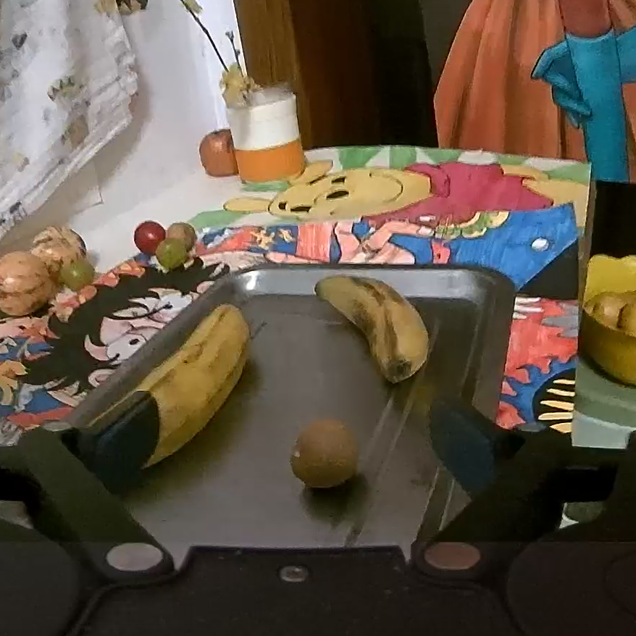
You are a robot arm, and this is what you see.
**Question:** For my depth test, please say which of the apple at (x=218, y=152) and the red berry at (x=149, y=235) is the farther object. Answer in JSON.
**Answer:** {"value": "apple"}

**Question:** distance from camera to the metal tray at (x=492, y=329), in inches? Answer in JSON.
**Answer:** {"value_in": 10.6}

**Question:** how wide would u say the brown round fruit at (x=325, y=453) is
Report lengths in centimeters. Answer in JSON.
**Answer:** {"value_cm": 2.7}

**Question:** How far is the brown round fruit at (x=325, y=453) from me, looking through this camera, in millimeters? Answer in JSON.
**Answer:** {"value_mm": 206}

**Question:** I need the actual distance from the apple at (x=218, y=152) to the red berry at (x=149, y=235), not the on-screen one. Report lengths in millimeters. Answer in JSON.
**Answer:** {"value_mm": 229}

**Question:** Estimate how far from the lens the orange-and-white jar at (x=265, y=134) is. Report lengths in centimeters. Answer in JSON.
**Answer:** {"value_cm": 60.3}

